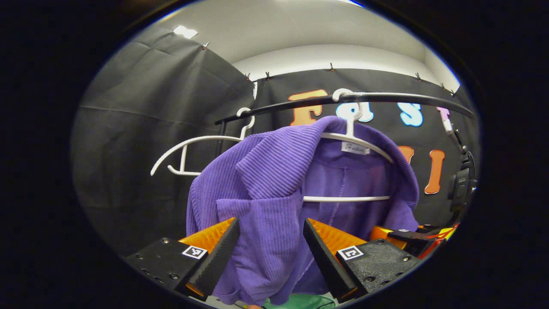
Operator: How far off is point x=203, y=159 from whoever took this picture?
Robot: 61.3 cm
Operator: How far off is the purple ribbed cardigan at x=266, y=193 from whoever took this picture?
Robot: 12.4 cm
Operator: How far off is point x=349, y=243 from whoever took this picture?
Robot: 7.3 cm
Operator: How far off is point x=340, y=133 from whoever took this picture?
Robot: 16.3 cm
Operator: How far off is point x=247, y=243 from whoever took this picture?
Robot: 12.5 cm
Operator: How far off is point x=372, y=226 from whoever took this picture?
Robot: 15.9 cm
